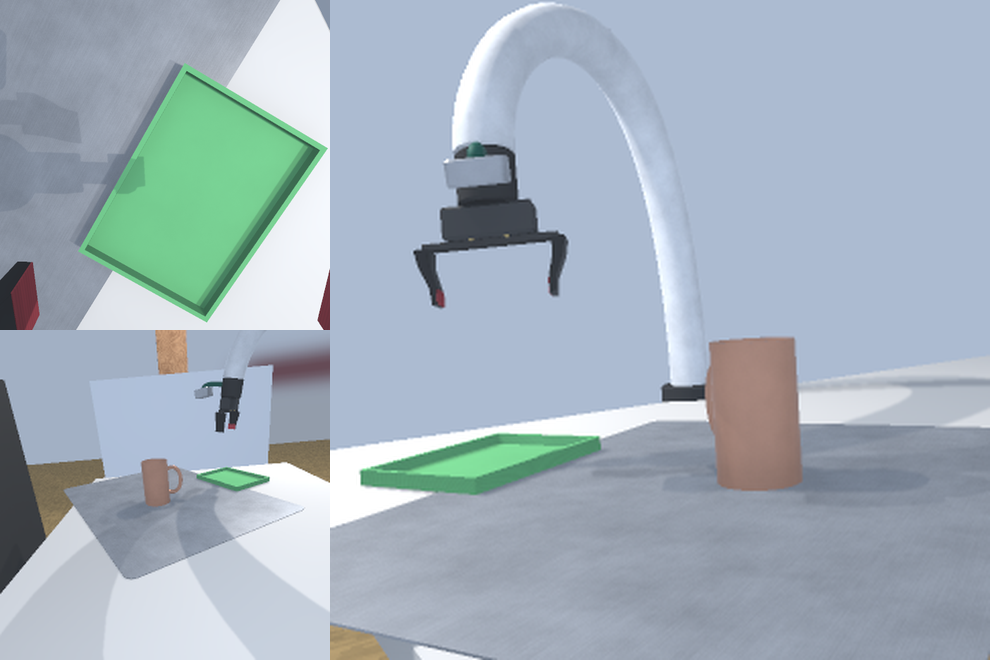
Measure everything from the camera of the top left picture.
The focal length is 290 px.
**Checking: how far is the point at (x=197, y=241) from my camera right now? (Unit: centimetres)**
26.5 cm

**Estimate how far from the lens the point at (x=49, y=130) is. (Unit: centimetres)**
25.3 cm

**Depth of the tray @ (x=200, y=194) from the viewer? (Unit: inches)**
10.1 in

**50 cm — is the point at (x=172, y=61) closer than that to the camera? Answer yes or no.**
Yes

